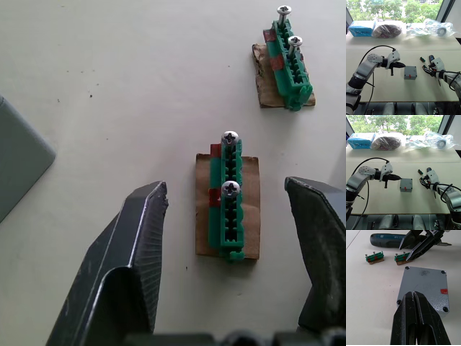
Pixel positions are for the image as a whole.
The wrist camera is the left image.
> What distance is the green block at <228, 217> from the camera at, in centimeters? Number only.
10.4
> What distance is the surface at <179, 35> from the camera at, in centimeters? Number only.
15.6
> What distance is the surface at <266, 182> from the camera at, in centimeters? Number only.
11.9
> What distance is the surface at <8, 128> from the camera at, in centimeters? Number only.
10.5
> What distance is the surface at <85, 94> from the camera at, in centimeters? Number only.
14.5
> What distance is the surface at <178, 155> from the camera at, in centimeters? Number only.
12.8
